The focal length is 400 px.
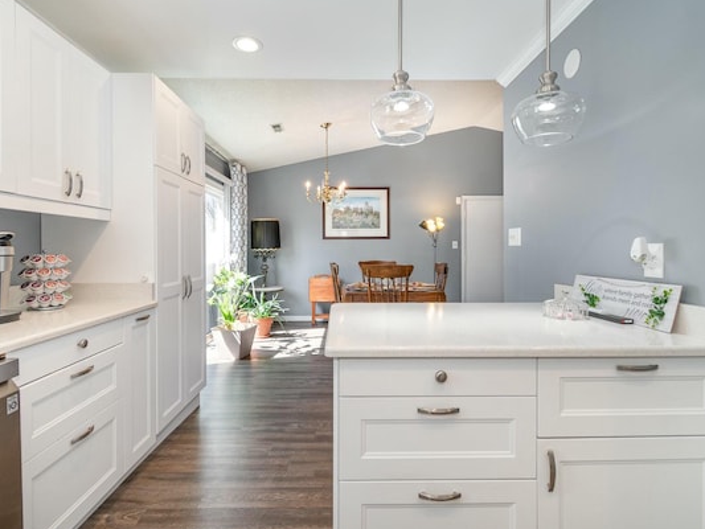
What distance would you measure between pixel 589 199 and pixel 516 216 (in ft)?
2.47

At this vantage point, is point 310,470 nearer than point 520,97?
Yes

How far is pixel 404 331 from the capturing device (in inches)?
54.4

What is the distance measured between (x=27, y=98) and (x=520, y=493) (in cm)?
231

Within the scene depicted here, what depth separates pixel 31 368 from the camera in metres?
1.29

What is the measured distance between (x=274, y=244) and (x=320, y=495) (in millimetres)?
4400

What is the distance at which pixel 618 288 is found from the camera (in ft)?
5.33

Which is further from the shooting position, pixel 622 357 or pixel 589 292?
pixel 589 292

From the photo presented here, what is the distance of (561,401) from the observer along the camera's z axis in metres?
1.18

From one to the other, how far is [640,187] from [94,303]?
8.44 ft

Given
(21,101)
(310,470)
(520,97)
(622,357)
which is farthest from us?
(520,97)

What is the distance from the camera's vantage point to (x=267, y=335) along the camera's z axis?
5.10 meters

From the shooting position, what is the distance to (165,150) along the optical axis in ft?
7.54

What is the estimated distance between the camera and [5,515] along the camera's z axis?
114 cm

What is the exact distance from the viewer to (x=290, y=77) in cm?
267

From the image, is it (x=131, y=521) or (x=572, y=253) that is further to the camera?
(x=572, y=253)

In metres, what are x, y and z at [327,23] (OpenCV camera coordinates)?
(-0.13, -1.27, 2.06)

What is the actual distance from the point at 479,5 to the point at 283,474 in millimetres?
2503

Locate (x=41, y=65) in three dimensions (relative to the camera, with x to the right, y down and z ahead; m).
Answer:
(-1.33, -0.85, 1.66)

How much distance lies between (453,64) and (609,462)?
2.29 metres

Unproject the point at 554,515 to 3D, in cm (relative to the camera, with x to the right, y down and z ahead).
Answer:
(60, 74, 119)

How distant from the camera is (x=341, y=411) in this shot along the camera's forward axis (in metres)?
1.17

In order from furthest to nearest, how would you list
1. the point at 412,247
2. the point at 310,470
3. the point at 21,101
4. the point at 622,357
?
1. the point at 412,247
2. the point at 310,470
3. the point at 21,101
4. the point at 622,357
